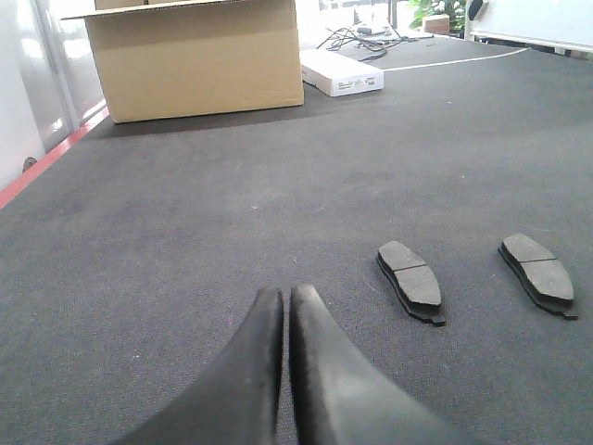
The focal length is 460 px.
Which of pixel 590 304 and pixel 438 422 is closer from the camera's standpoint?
pixel 438 422

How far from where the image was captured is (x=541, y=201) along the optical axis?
528 millimetres

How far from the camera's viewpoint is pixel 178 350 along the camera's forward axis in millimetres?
367

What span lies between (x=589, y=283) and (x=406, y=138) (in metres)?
0.435

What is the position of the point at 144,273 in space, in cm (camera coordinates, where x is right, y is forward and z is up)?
(-14.6, 47.4, -7.4)

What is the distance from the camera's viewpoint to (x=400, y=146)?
2.448 ft

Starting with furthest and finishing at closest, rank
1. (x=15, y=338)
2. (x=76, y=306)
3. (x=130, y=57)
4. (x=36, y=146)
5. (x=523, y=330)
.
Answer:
(x=130, y=57), (x=36, y=146), (x=76, y=306), (x=15, y=338), (x=523, y=330)

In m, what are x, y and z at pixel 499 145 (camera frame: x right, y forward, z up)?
(0.331, 0.710, 0.088)

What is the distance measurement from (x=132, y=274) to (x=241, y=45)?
0.699 meters

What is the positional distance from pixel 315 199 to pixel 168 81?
61.5cm

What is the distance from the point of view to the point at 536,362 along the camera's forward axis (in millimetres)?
321

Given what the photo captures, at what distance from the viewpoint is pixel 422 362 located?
0.332m

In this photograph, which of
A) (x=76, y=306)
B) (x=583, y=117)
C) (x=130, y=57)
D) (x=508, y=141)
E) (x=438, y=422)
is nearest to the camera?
(x=438, y=422)

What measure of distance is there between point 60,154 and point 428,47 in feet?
4.487

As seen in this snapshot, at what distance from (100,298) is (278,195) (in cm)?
26.5

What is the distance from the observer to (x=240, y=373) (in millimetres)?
83

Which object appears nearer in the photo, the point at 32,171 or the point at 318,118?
the point at 32,171

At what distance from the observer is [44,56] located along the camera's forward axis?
1.065m

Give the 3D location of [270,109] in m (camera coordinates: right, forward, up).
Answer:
(-0.036, 1.083, 0.219)

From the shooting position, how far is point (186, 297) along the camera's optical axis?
43.0 cm

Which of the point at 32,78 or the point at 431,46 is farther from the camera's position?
the point at 431,46

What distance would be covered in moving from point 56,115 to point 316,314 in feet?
3.686

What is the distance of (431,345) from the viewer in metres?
0.345
